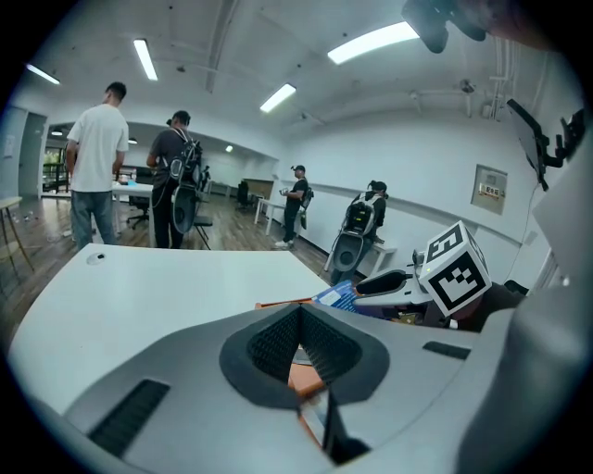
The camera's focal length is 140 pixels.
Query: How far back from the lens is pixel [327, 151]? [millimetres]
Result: 2897 millimetres
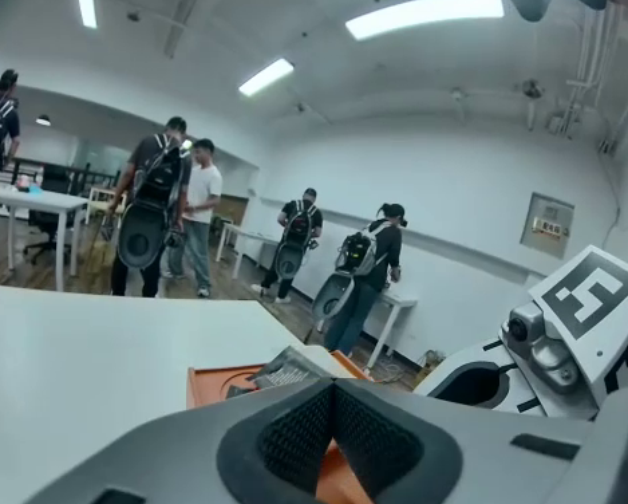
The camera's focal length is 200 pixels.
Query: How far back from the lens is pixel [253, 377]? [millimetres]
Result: 194 millimetres
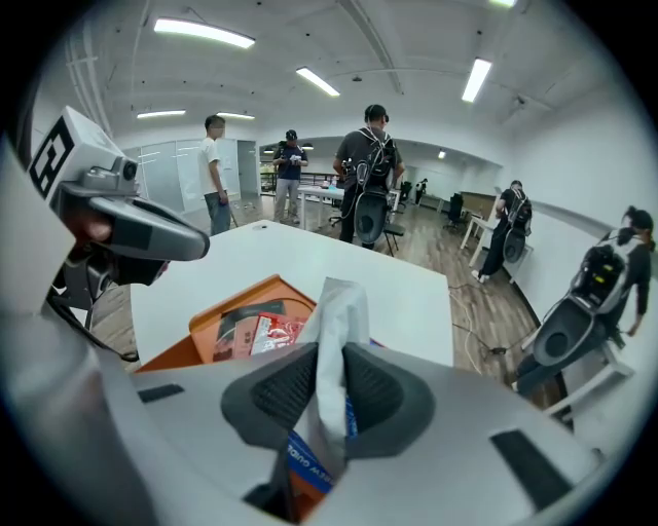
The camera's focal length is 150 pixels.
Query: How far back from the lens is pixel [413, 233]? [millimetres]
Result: 3109 millimetres
